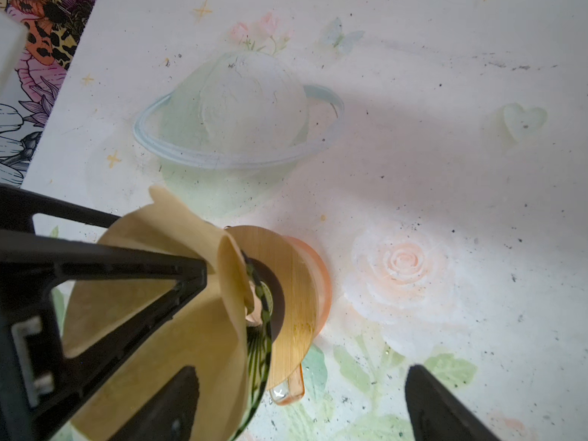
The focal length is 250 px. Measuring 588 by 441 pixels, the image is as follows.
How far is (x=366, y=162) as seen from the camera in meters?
0.26

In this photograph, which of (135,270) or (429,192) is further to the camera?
(429,192)

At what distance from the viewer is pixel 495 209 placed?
220 mm

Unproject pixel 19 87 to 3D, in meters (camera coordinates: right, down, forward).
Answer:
(-0.424, -0.192, 0.419)

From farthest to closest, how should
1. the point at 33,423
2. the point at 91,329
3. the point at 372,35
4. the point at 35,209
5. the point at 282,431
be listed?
the point at 372,35, the point at 282,431, the point at 35,209, the point at 91,329, the point at 33,423

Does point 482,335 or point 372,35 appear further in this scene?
point 372,35

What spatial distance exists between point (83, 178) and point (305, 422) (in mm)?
406

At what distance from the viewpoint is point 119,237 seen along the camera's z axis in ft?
0.40

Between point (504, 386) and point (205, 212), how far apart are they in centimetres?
32.7

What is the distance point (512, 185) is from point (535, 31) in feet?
0.46

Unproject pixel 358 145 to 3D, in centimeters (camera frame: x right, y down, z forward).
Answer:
(6.8, -7.2, 26.5)

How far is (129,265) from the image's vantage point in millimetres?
104

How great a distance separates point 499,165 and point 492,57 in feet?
0.33

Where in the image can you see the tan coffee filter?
[184, 339]

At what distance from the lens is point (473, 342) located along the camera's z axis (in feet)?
0.68

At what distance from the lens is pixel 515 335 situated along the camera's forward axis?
0.20 m

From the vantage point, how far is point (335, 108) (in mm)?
279

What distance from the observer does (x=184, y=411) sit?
0.08 metres
